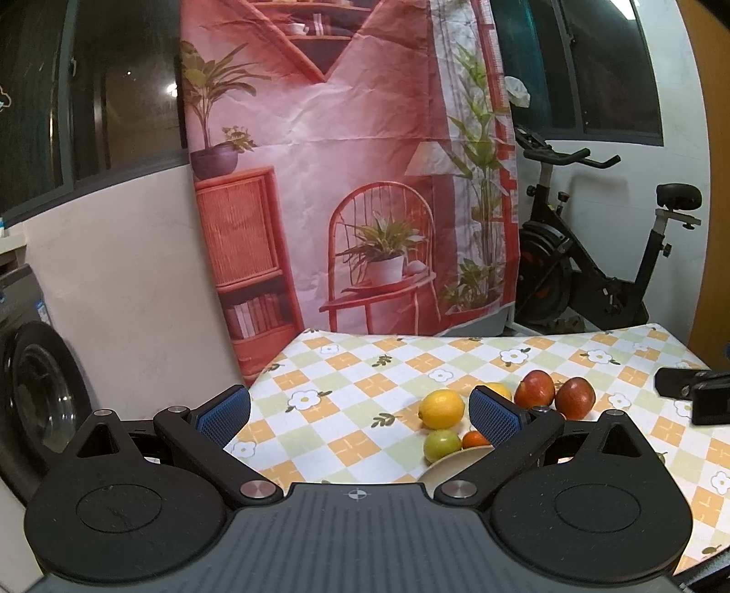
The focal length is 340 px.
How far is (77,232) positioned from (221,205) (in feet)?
1.934

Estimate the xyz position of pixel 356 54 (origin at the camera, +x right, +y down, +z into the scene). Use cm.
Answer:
(-0.5, -77.1, 82.9)

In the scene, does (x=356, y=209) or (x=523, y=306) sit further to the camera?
(x=523, y=306)

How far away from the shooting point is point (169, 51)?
0.883 m

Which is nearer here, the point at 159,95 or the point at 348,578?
the point at 348,578

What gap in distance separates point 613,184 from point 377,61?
117.7 centimetres

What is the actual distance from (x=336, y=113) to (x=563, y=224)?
41.24 inches

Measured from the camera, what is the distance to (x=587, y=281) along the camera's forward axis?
121.8 cm

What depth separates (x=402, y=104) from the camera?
37.62 inches

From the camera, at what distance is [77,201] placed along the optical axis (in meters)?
0.804

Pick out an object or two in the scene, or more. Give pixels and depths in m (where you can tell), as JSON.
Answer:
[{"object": "apples", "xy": [535, 388], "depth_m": 0.424}, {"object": "lemon", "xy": [441, 408], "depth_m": 0.432}, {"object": "washing machine", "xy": [32, 388]}]

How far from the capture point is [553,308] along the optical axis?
1406 millimetres

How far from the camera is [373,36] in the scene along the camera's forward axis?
82.7 centimetres

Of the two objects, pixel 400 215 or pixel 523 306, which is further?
pixel 523 306

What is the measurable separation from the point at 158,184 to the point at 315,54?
0.647 metres

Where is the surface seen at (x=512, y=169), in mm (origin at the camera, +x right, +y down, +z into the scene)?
(659, -593, 1268)

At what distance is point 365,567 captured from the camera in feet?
0.135

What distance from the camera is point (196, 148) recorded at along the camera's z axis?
0.721 meters
